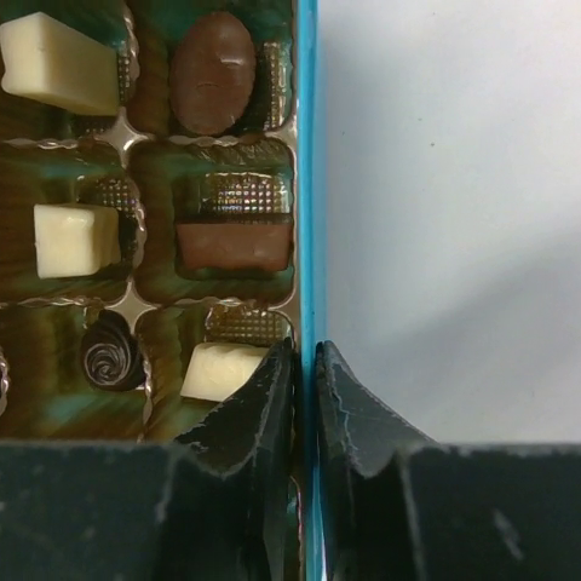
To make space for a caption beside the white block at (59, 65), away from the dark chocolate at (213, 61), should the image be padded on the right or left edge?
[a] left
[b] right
[a]
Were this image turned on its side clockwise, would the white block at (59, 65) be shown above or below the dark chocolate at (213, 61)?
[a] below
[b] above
[b]
